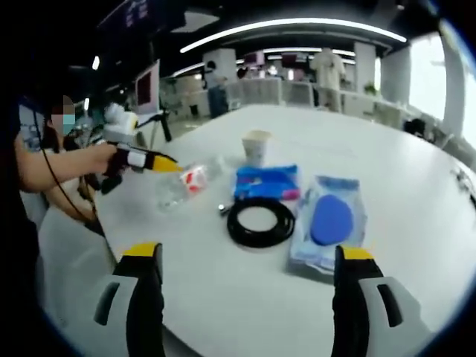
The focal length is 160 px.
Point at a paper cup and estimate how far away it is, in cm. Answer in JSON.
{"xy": [255, 140], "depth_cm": 34.7}
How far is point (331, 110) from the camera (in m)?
2.20
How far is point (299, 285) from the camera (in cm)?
16.3
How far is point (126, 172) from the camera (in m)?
0.47
